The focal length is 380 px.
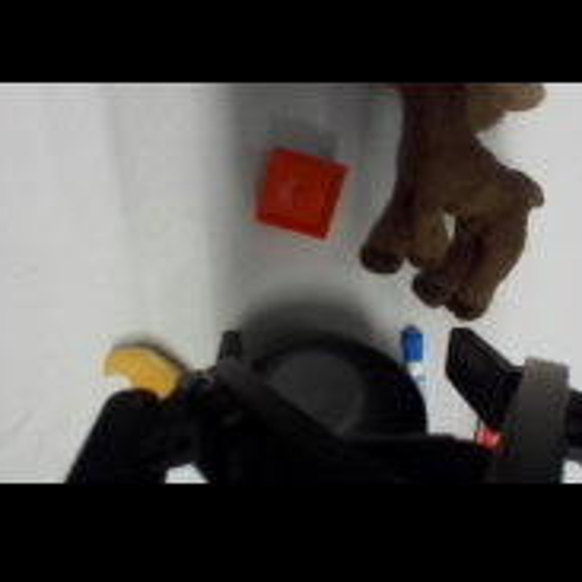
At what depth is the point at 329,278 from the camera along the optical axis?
1.159ft

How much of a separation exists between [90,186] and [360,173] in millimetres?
232

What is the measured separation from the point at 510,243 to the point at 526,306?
9.6 centimetres

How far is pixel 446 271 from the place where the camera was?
13.30 inches

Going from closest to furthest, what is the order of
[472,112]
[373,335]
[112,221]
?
[472,112] → [112,221] → [373,335]

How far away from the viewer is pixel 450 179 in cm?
28.6

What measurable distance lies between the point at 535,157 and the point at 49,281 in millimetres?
440

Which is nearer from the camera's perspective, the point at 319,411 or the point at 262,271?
the point at 262,271

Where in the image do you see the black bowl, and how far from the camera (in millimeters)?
(329,386), 377 millimeters

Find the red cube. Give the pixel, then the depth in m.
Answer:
(303, 192), 0.285 m

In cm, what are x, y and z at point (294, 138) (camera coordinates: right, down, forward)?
(0.2, -12.8, 32.2)

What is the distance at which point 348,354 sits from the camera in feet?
1.19

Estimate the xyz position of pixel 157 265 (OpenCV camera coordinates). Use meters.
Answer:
(-0.120, -0.023, 0.340)

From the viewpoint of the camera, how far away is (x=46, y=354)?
0.35 metres

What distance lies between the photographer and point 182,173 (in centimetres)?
32.2

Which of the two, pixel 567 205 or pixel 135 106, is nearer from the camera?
pixel 135 106

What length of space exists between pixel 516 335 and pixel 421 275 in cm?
11.6

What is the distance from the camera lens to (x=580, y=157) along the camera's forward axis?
34.2cm

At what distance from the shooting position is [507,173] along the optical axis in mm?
297
